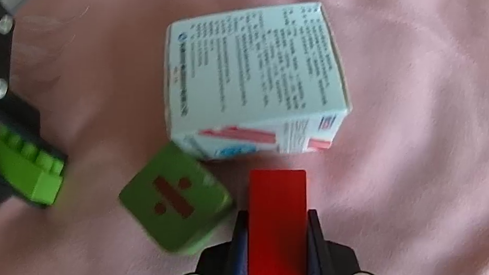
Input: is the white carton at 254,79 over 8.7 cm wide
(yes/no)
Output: no
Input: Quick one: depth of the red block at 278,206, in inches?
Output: ~4.2 in
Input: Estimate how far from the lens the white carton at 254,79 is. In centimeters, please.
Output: ~9.5 cm
